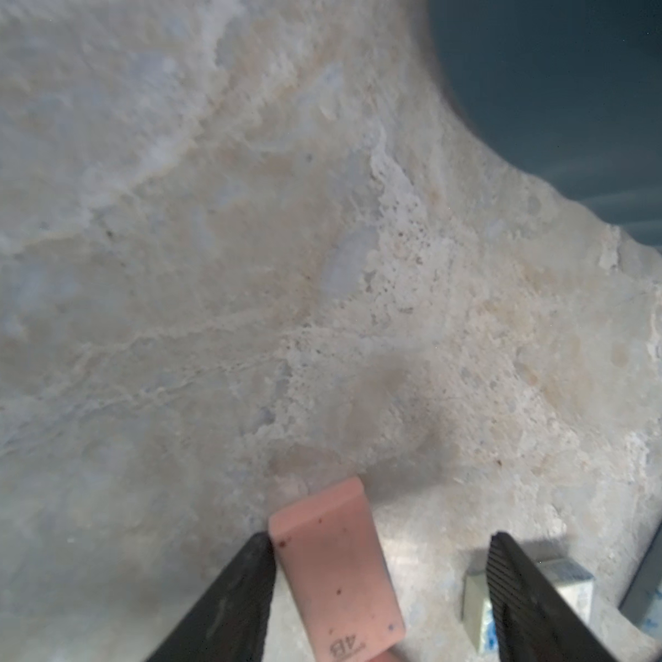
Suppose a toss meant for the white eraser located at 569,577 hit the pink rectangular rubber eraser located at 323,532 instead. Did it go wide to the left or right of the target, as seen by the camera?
left
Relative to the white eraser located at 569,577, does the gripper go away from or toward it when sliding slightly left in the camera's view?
away from
